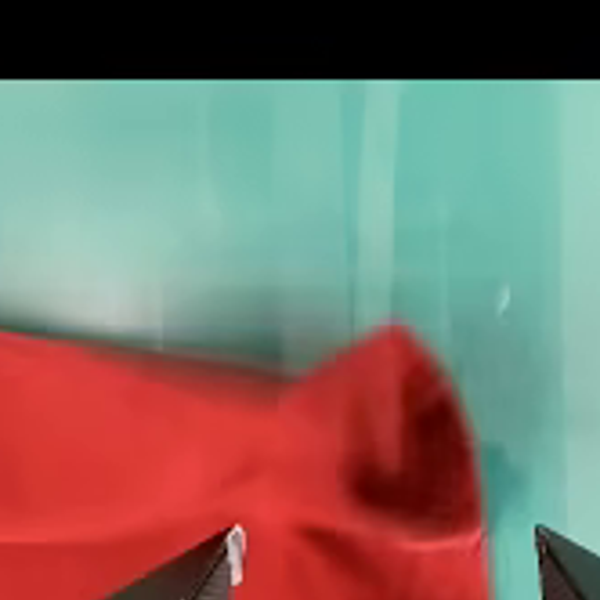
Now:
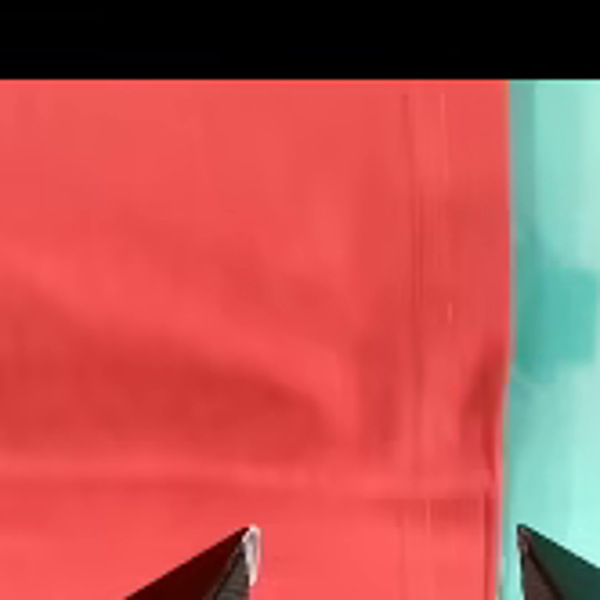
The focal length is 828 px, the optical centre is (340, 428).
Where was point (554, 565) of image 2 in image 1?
on the gripper
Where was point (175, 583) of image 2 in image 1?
on the gripper
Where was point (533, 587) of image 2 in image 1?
on the gripper
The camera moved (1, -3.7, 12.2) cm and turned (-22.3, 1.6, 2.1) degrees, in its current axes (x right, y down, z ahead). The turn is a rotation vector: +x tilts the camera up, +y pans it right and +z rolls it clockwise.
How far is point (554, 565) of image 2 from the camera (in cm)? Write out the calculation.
Same point in image 1: it moves with the camera, so can't triangulate
Depth ~ 15.1 cm
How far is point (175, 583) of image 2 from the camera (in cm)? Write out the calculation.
Same point in image 1: it moves with the camera, so can't triangulate
Depth ~ 13.7 cm
